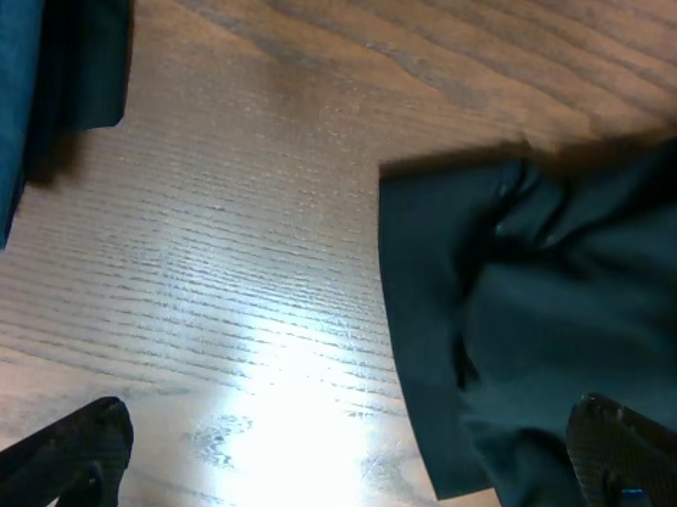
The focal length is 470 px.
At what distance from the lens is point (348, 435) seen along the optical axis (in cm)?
28.3

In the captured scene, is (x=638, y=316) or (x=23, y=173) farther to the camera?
(x=638, y=316)

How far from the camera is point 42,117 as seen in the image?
18.8cm

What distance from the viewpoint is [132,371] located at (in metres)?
0.260

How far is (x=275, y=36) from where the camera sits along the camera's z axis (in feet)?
0.716

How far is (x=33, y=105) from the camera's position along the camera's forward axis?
18.0cm

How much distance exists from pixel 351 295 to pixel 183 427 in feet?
0.413

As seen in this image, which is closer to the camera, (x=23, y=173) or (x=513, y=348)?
(x=23, y=173)

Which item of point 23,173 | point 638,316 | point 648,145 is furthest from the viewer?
point 648,145

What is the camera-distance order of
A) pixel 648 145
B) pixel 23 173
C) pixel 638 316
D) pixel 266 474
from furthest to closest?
pixel 266 474 → pixel 648 145 → pixel 638 316 → pixel 23 173

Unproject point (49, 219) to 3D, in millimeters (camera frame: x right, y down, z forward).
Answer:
(-143, -17, 234)

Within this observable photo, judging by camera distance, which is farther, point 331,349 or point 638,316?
point 331,349

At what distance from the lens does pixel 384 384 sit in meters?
0.275

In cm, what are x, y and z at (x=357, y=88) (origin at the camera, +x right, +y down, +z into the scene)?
(0.9, -8.0, 22.7)

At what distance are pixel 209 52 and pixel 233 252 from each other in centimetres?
9.7

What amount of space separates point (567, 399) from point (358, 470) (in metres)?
0.134

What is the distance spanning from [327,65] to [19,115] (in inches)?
5.05

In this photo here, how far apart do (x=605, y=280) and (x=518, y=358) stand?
57mm

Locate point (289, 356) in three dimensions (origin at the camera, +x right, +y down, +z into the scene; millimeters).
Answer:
(-27, 59, 265)

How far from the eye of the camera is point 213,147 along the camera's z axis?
0.230 m

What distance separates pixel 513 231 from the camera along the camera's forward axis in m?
0.246

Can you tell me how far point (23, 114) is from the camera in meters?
0.162

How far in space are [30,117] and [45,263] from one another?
0.087 metres
